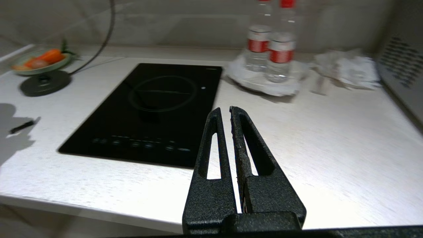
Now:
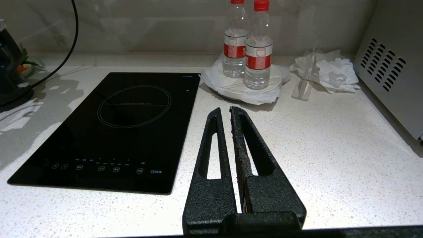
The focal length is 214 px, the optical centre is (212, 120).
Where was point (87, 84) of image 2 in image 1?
[118, 73]
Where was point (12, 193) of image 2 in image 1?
[61, 160]
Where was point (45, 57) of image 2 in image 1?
[81, 47]
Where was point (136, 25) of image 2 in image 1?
[165, 20]
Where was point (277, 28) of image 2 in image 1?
[298, 25]
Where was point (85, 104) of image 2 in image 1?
[118, 90]
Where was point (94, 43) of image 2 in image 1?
[126, 36]
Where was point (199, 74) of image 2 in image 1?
[221, 67]
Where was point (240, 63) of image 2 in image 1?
[262, 58]
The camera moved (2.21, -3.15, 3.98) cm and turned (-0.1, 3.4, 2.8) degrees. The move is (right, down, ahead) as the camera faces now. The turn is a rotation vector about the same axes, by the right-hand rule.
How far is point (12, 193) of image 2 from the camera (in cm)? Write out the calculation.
Match in image 1: (61, 160)
Lens distortion: small
Without the rotation = (61, 160) rotated by (0.1, -3.4, -2.8) degrees = (43, 169)
Disparity in x = 43 − 12 = 31 px
Pixels from centre = 43 − 212 = -169 px
Depth = (focal length × move right − pixels from centre × move ahead) ÷ disparity = (214 × 2.21 − (-169) × 3.98) ÷ 31 = (472.94 − (-672.62)) ÷ 31 = 1145.56 ÷ 31 = 37.0 cm
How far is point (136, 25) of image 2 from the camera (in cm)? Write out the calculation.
Match in image 1: (165, 20)
Lens distortion: small
Without the rotation = (165, 20) rotated by (0.1, -3.4, -2.8) degrees = (147, 21)
Disparity in x = 147 − 136 = 11 px
Pixels from centre = 147 − 212 = -65 px
Depth = (focal length × move right − pixels from centre × move ahead) ÷ disparity = (214 × 2.21 − (-65) × 3.98) ÷ 11 = (472.94 − (-258.7)) ÷ 11 = 731.64 ÷ 11 = 66.5 cm
